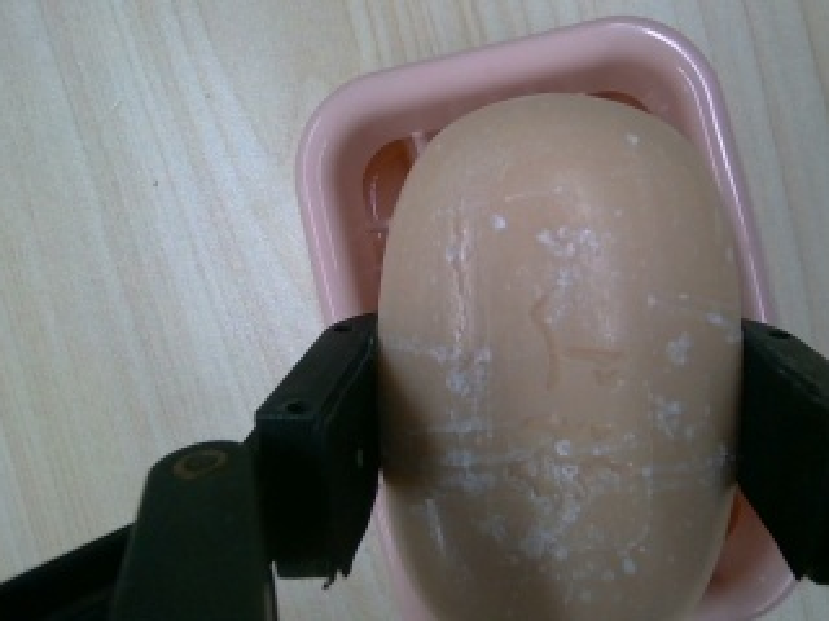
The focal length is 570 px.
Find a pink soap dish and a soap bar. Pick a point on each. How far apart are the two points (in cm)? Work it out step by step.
Pink soap dish: pixel (620, 58), depth ≈ 10.8 cm
Soap bar: pixel (560, 291), depth ≈ 7.2 cm
Offset across the image ≈ 4.9 cm
Depth offset = 10.8 - 7.2 = 3.6 cm
Distance = √(offset across the image² + depth offset²) = √(4.9² + 3.6²) = 6.1 cm
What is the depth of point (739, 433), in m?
0.08
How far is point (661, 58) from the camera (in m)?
0.11
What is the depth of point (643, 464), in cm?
7.2
